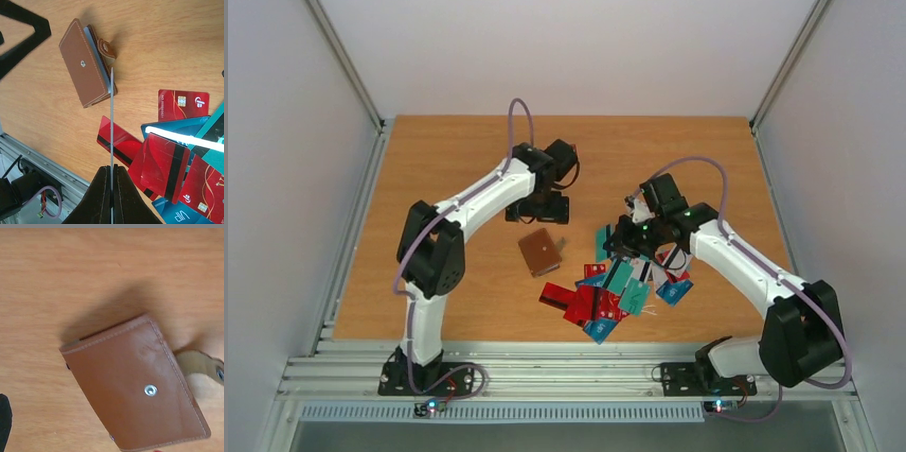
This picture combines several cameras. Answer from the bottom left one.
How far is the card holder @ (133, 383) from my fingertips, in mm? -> 80 mm.
